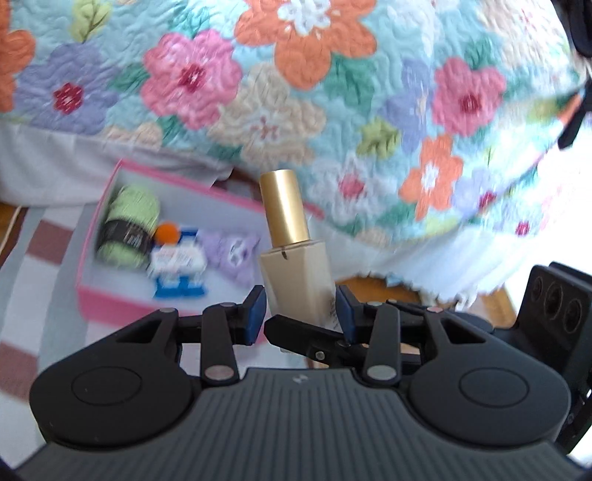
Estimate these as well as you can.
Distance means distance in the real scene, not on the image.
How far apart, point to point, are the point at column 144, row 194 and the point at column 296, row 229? About 12.4 inches.
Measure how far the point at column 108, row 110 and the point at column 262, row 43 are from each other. About 9.3 inches.
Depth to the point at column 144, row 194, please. About 14.4 inches.
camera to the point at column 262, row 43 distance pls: About 11.0 inches.
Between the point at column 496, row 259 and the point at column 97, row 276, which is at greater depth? The point at column 496, row 259.
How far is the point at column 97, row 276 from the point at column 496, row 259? About 32.9 inches.
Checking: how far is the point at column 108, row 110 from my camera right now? About 11.8 inches.
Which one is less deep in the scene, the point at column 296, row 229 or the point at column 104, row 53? The point at column 296, row 229.
